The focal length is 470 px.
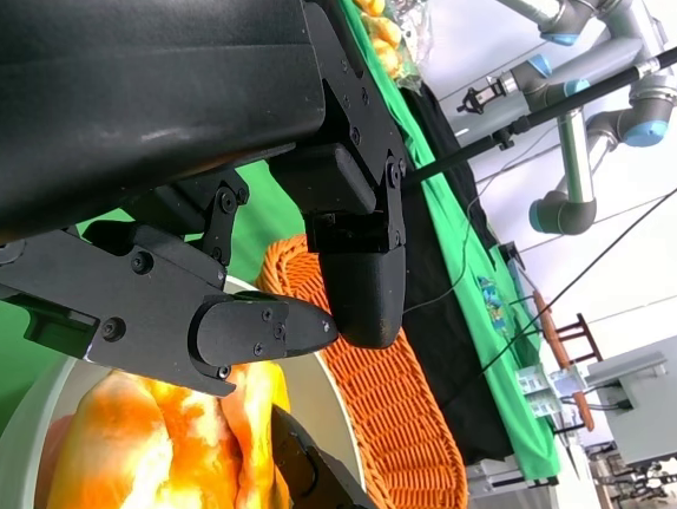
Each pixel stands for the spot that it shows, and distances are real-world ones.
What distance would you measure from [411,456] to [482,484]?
678mm

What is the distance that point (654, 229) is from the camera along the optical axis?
1.83 meters

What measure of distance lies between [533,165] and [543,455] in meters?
1.29

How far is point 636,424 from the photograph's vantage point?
1243 millimetres

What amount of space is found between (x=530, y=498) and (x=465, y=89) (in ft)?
11.30

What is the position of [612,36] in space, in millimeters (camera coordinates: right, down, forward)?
(889, -708, 1491)

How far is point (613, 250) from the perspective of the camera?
1898 mm

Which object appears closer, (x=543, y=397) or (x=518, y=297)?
(x=543, y=397)

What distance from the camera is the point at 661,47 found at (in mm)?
1475

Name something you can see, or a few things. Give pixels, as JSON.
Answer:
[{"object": "bowl", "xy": [8, 470]}]

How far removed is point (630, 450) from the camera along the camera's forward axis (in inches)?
46.40

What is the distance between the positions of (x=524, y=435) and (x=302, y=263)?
754mm

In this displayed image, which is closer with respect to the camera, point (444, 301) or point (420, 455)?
point (420, 455)

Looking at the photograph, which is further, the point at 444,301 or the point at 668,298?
the point at 668,298

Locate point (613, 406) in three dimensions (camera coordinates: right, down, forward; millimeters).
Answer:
(813, 449, 1351)

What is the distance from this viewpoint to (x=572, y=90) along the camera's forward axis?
4.316 ft

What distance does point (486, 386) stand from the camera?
959mm

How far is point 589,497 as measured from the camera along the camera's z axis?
140.7 centimetres
